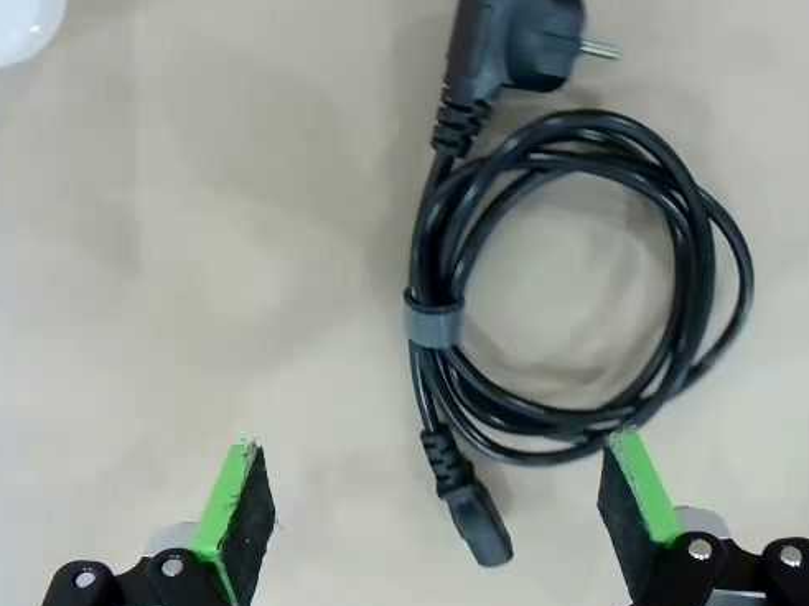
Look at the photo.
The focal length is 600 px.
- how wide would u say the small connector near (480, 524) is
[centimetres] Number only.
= 1.8
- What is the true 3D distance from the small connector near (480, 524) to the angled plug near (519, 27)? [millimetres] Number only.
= 180
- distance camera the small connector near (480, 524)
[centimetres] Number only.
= 22.5
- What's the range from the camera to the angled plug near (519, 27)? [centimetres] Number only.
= 15.3
